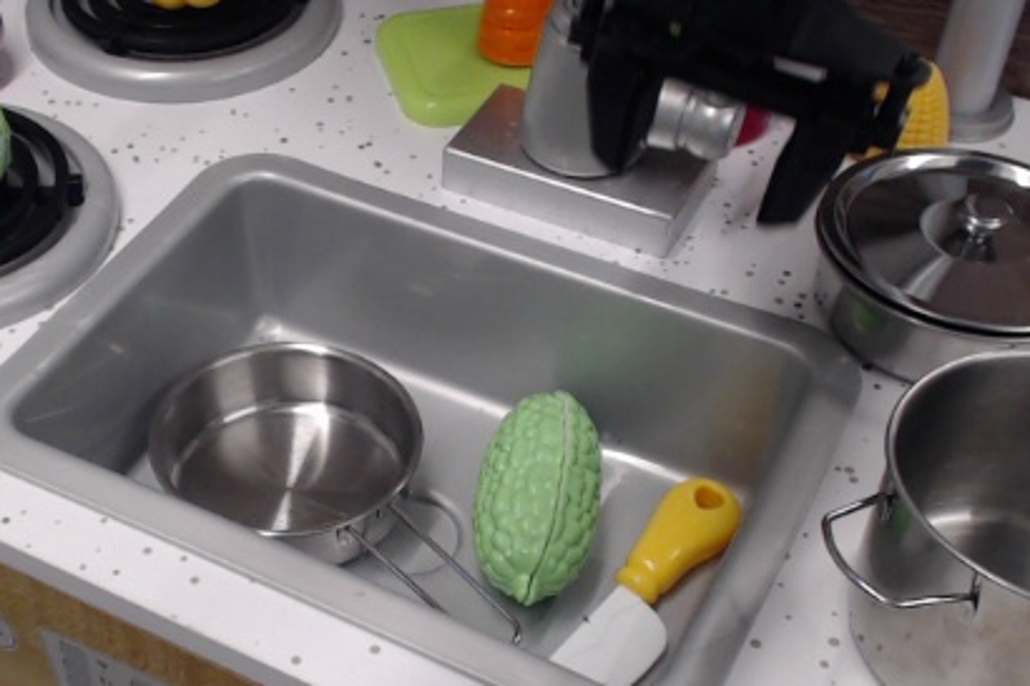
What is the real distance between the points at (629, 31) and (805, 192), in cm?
7.2
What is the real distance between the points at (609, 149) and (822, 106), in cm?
7.2
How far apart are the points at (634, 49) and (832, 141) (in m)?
0.06
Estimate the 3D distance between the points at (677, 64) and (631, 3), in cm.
2.5
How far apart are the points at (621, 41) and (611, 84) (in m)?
0.01
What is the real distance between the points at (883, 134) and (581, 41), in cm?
9.4
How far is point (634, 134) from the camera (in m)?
0.49
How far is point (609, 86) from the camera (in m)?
0.47
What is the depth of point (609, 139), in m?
0.48
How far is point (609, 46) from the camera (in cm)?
45.4
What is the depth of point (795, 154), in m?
0.45
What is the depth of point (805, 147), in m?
0.45
